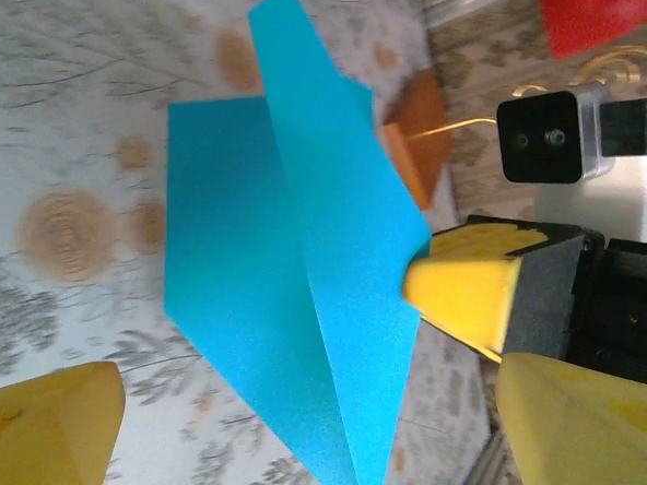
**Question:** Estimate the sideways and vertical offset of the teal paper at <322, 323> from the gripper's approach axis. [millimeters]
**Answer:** Right: 6 mm, down: 25 mm.

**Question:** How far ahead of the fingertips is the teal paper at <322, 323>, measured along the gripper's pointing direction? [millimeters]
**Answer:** 49 mm.

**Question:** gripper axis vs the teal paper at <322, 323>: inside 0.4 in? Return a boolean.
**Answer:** False

